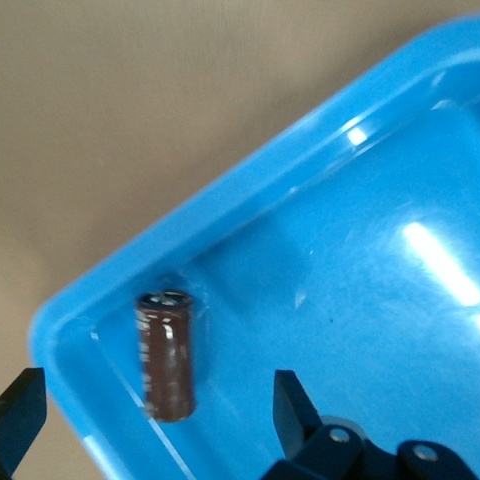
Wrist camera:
Prompt: Once the photo is flipped top to bottom, which side of the frame holds the tray at 341,259, left or right?
Response: right

Prompt: For the brown electrolytic capacitor at 166,355 to come late in a sideways sweep across the picture, which side should the sweep start on, left or right?
Response: right

Prompt: Where would you grab the tray at 341,259, its left or right side, to pull it out toward the nearest side edge of the image?
Response: right

Prompt: If the brown electrolytic capacitor at 166,355 were slid sideways to the farther side edge of the photo, which edge would it reach, left or right?
Response: right

